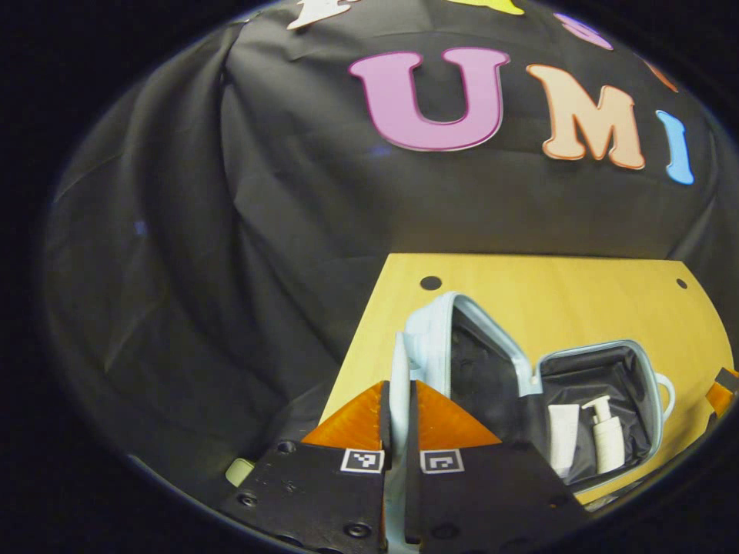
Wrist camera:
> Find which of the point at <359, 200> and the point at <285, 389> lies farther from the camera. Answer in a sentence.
The point at <285, 389> is farther.
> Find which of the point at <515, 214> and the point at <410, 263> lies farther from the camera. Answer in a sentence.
The point at <410, 263> is farther.
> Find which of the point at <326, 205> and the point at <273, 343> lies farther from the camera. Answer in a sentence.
The point at <273, 343> is farther.
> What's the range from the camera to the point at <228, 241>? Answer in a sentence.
I'd estimate 23.6 in.
